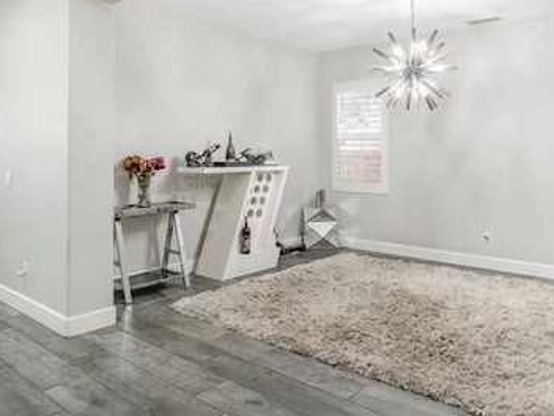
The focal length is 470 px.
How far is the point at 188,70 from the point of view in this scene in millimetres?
5237

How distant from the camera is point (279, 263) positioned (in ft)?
18.5

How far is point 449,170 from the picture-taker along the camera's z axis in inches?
212

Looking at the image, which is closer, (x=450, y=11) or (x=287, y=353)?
(x=287, y=353)

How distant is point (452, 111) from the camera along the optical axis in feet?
17.3

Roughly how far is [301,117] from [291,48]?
0.94m

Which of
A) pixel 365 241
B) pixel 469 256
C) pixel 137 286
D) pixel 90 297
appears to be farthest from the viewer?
pixel 365 241

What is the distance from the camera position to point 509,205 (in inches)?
193

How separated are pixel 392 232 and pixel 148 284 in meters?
3.04

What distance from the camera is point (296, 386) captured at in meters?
2.70

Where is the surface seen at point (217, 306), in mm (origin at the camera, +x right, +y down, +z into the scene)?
(-461, 798, 4073)

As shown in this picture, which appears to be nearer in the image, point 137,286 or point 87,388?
point 87,388

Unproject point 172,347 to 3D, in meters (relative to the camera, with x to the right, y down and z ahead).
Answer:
(-0.67, 0.90, 3.31)

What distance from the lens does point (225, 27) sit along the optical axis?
5.45 meters

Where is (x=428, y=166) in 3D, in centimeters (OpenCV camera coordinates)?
(185, -51, 556)

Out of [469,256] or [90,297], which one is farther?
[469,256]

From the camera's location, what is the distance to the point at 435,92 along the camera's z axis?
487cm

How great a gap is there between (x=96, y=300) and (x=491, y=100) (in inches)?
169

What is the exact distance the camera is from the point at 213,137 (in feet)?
18.2

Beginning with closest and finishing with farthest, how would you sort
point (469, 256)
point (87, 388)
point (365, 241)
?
point (87, 388)
point (469, 256)
point (365, 241)

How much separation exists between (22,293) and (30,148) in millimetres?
1169

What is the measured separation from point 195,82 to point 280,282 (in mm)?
2390

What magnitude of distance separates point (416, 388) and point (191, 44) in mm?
4197
